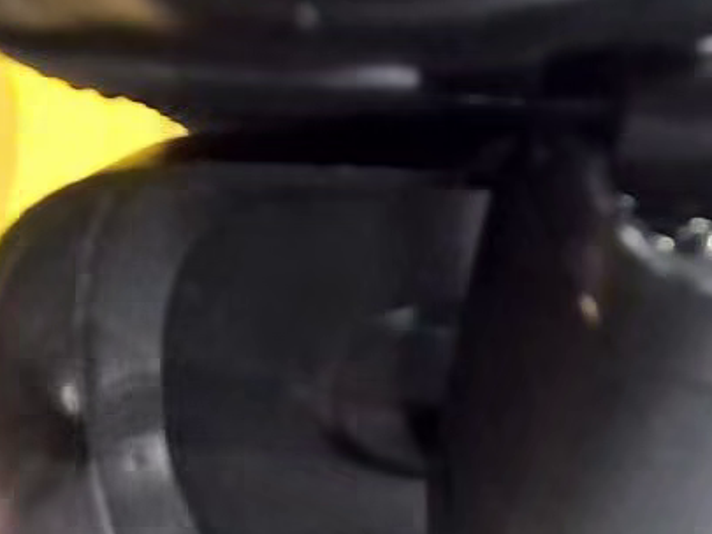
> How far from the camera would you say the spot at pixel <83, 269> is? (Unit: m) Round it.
0.09 meters from the camera.
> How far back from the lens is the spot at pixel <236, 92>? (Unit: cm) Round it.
Looks like 6 centimeters.
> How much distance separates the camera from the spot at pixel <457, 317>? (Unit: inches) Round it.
Close to 4 inches.
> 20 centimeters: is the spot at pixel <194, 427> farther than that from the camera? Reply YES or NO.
NO
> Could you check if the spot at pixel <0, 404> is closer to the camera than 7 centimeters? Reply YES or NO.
NO
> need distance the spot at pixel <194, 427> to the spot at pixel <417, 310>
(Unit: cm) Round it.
They're about 5 centimeters apart.
